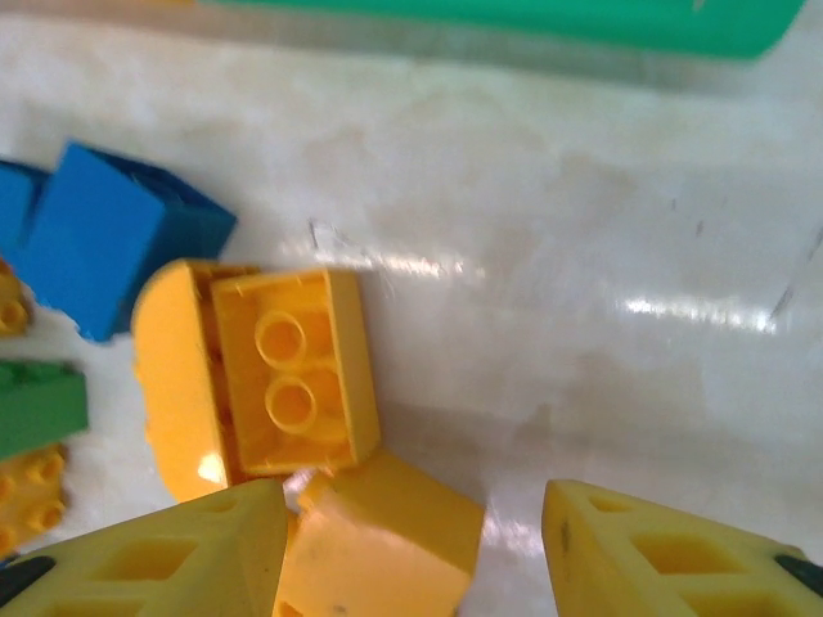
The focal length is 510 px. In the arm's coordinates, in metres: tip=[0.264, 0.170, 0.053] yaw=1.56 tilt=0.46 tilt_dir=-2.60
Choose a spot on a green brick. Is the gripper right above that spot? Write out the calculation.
Green brick: pixel (41, 392)
Where the gripper would land: (455, 434)
Gap right in the image ≈ -0.121 m
Gap up in the image ≈ 0.009 m
Image right, in the arm's axes = (cos(yaw), sin(yaw)) = (cos(1.56), sin(1.56)) = (0.011, 1.000)
Image up, in the arm's axes = (-sin(yaw), cos(yaw)) = (-1.000, 0.011)
Move = gap right × image right + gap up × image up = -0.121 × (0.011, 1.000) + 0.009 × (-1.000, 0.011) = (-0.010, -0.121) m
Goal = tip + move = (0.264, 0.170) + (-0.010, -0.121) = (0.254, 0.049) m
Distance to move = √((-0.010)² + (-0.121)²) = 0.121 m
Lined up (within 0.02 m)? 0.121 ≥ 0.02, so no
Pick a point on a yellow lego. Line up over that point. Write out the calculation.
Yellow lego: pixel (383, 543)
Where the gripper would land: (455, 434)
Gap right in the image ≈ -0.010 m
Gap up in the image ≈ -0.016 m
Image right, in the arm's axes = (cos(yaw), sin(yaw)) = (cos(1.56), sin(1.56)) = (0.011, 1.000)
Image up, in the arm's axes = (-sin(yaw), cos(yaw)) = (-1.000, 0.011)
Move = gap right × image right + gap up × image up = -0.010 × (0.011, 1.000) + (-0.016) × (-1.000, 0.011) = (0.016, -0.010) m
Goal = tip + move = (0.264, 0.170) + (0.016, -0.010) = (0.280, 0.160) m
Distance to move = √(0.016² + (-0.010)²) = 0.019 m
Lined up before the move (within 0.02 m)? 0.019 < 0.02, so yes
